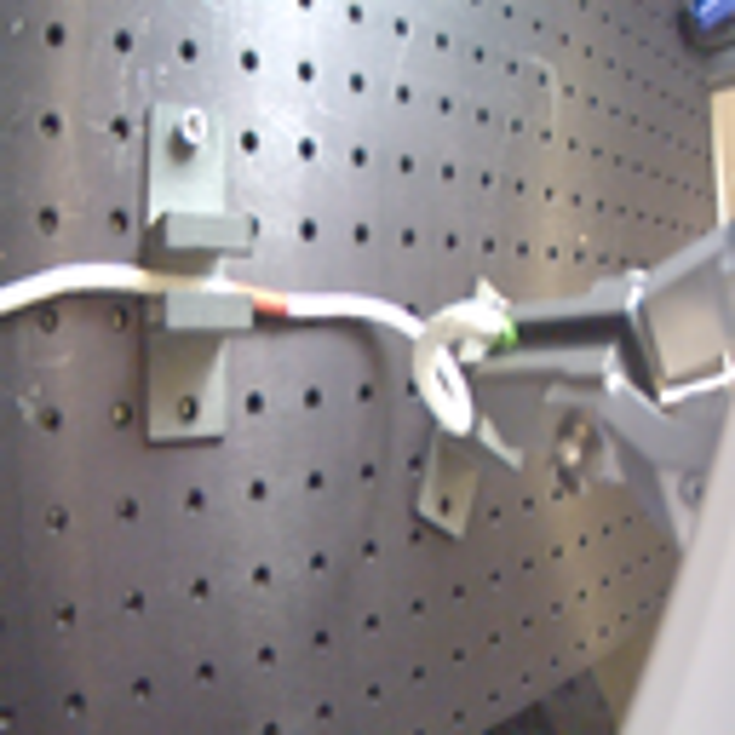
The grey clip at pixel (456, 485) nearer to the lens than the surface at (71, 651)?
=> no
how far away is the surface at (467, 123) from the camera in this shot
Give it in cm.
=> approx. 28.4 cm
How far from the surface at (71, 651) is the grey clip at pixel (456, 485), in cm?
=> approx. 17.2 cm
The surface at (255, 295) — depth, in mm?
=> approx. 215 mm
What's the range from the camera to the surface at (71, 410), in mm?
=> approx. 183 mm
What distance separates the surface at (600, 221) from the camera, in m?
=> approx. 0.347 m
